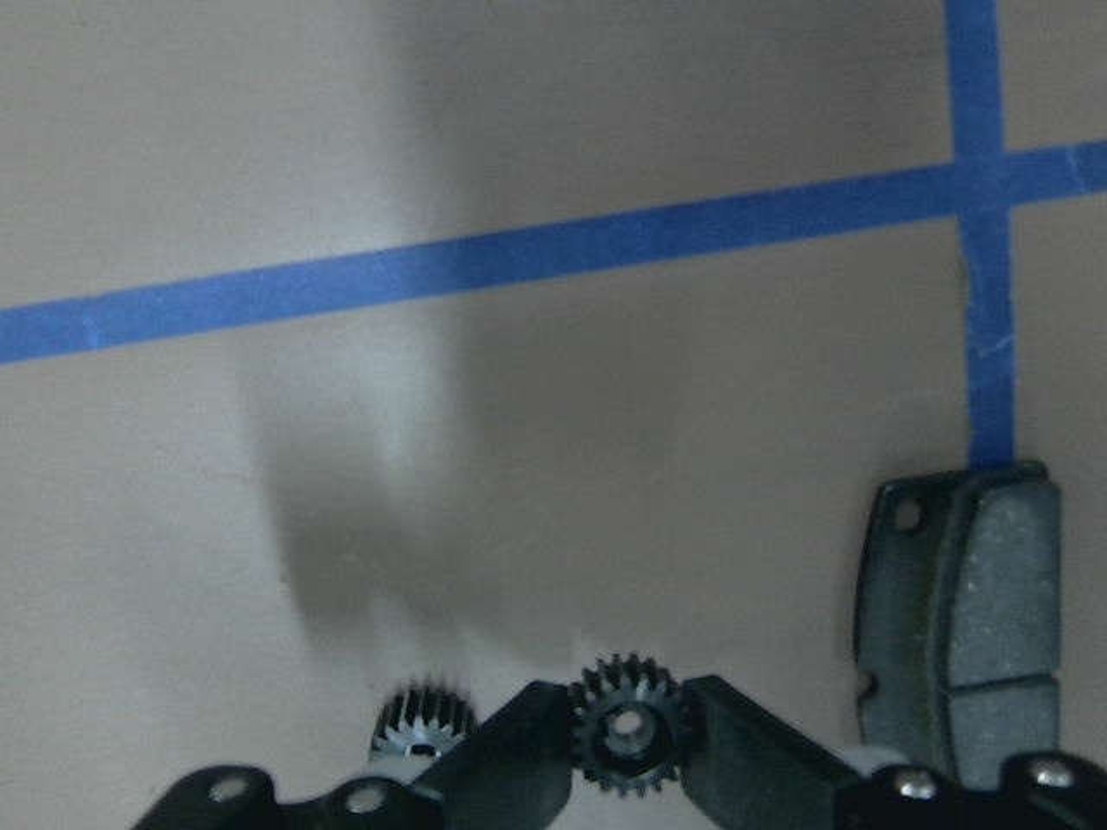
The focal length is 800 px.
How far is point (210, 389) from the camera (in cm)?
15.4
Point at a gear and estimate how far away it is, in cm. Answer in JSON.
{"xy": [628, 704], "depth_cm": 13.4}
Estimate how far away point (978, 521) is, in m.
0.16
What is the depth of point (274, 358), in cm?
15.3
